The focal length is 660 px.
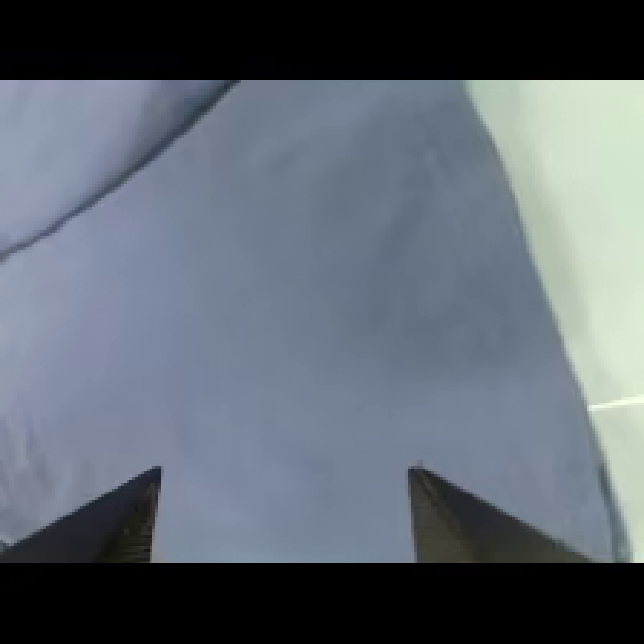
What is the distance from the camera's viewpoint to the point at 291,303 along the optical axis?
0.263 m

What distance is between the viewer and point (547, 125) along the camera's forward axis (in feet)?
0.625

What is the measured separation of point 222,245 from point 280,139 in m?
0.053

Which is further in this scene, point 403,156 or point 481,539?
point 403,156

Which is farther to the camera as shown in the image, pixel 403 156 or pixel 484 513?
pixel 403 156

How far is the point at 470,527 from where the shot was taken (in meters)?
0.151

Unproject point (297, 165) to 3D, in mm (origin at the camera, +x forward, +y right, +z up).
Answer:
(244, 7, 71)

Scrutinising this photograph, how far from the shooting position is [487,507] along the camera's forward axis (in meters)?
0.163

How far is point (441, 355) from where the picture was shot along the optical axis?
22.9cm

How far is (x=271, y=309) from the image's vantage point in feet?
0.886

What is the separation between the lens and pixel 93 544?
141 mm

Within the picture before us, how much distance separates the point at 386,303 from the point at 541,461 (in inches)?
2.93

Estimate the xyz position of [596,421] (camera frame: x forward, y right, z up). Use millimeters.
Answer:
(202, 97, -19)

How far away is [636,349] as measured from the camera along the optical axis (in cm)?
19.1

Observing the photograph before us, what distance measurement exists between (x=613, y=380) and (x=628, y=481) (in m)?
0.032

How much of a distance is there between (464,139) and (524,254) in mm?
40

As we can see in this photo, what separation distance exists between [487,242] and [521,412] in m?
0.056

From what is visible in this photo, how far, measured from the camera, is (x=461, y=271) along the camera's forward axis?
0.712ft

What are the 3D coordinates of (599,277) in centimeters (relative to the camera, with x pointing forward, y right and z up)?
(19.2, 9.3, 2.3)

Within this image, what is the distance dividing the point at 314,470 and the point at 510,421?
8.6cm
